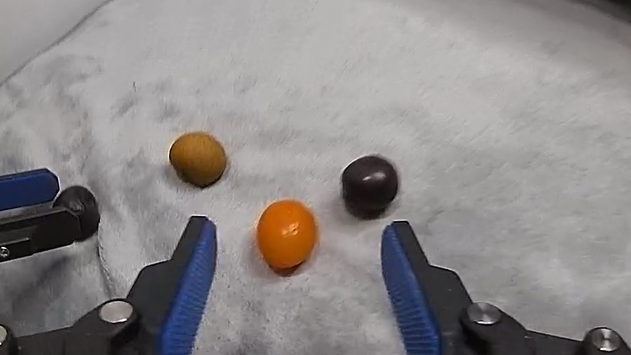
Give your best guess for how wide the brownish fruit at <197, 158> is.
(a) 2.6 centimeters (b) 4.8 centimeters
a

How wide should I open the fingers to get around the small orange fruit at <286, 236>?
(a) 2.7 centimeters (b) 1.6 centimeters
a

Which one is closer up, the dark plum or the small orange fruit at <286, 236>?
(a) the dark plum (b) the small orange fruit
b

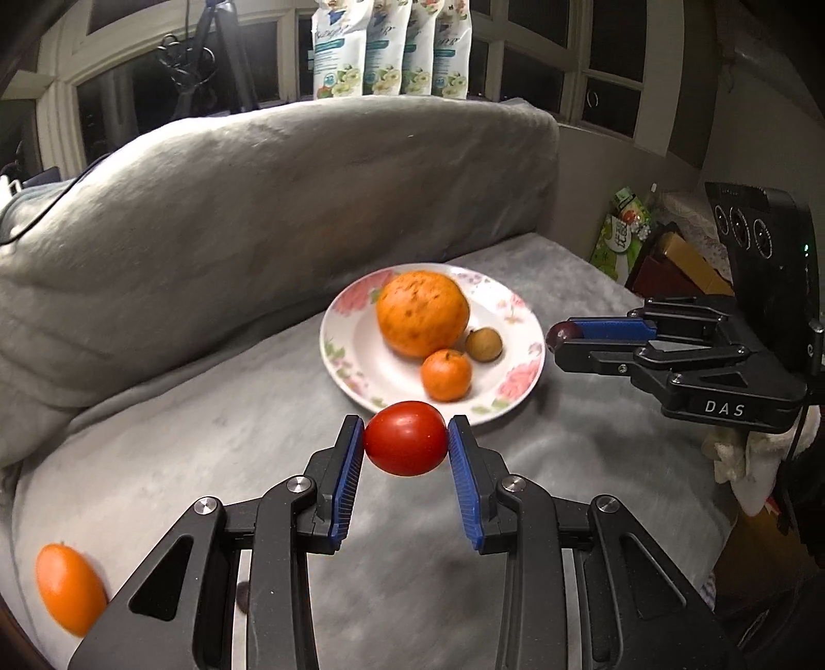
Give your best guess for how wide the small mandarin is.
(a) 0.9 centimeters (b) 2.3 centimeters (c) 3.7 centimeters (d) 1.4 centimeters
c

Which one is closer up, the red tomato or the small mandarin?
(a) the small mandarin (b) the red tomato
b

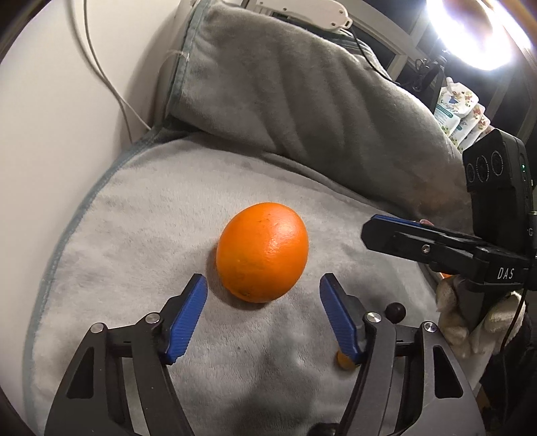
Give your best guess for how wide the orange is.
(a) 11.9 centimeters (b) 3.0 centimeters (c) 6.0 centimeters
c

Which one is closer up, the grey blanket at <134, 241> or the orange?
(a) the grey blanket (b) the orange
b

